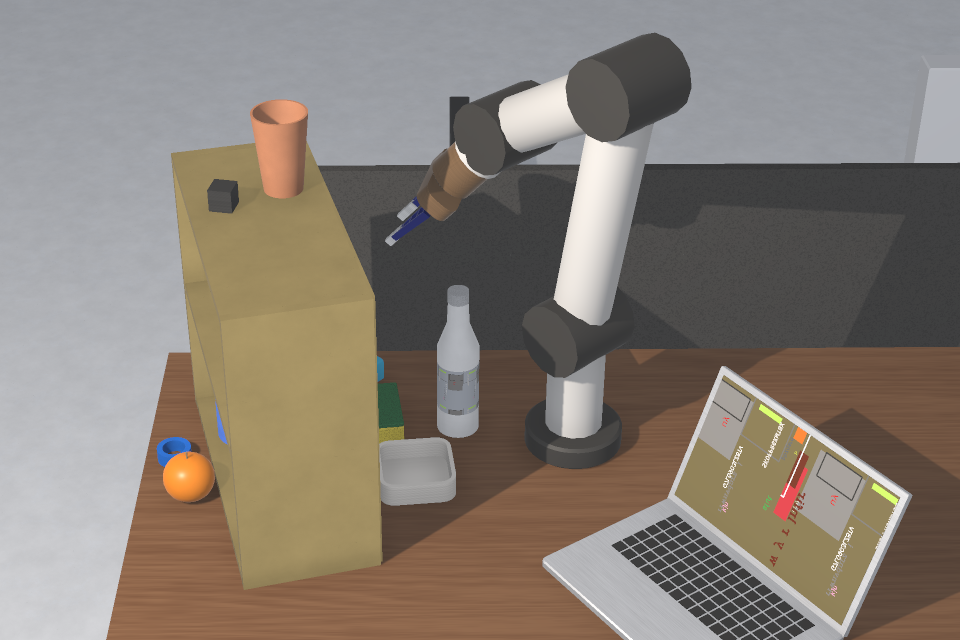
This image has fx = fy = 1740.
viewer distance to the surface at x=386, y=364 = 2.65 meters
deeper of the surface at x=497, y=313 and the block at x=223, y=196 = The surface at x=497, y=313
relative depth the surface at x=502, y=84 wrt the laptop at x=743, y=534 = 2.75 meters
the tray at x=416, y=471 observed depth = 2.42 meters
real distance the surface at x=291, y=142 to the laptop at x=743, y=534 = 0.77 meters
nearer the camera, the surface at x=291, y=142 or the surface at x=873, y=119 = The surface at x=291, y=142
